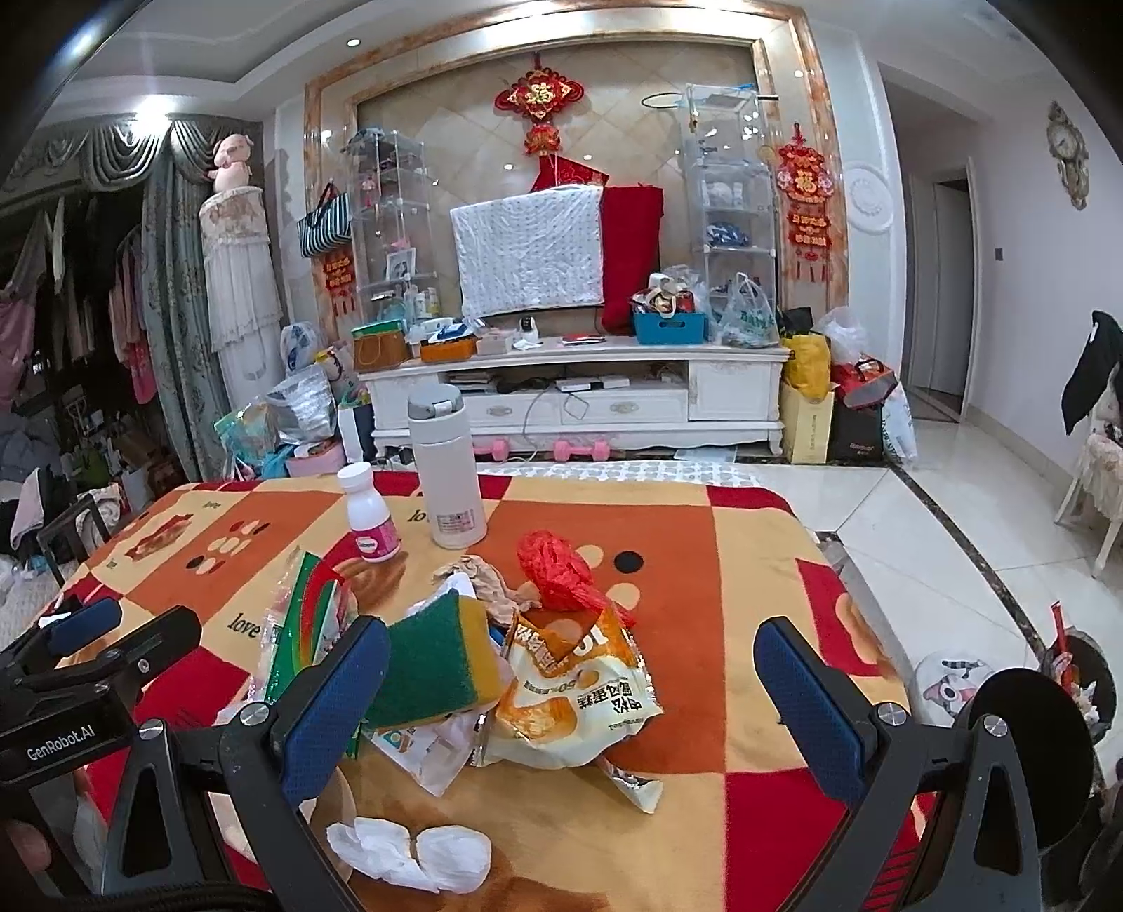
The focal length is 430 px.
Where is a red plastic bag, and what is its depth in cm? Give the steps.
Location: (552, 565)
Edges: (546, 609), (590, 570)
Apparent size = √((590 − 546)² + (609 − 570)²) = 59 px
Real size ≈ 5.0 cm
Distance = focal length × real size / apparent size = 430 × 5.0 / 59 = 36.4 cm
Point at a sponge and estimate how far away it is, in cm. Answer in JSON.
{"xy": [442, 656], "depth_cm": 21.9}
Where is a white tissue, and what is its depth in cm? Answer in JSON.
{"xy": [454, 856], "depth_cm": 16.0}
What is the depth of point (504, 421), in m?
1.910
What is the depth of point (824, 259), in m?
1.566
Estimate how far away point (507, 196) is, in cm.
178.9
